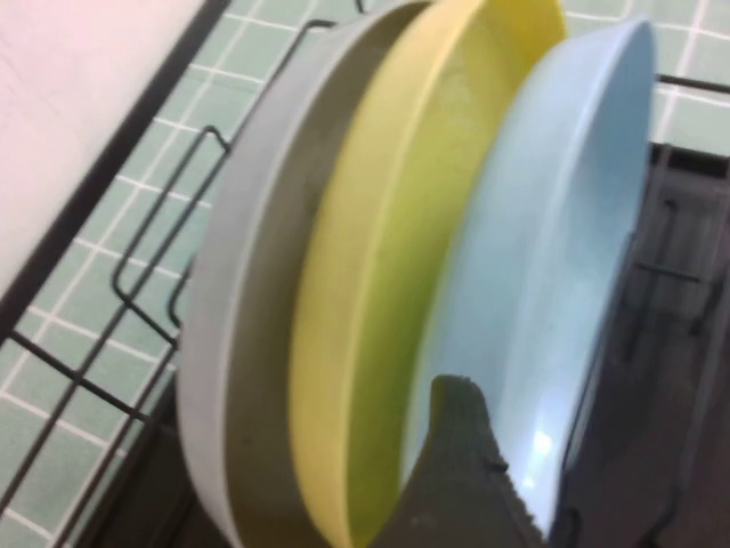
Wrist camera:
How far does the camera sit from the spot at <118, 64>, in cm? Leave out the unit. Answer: 43.7
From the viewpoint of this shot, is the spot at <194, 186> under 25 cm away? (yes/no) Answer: No.
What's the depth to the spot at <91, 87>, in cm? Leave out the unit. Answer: 42.5
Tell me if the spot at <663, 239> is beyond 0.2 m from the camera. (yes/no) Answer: Yes.
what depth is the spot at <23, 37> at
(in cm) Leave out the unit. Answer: 37.7
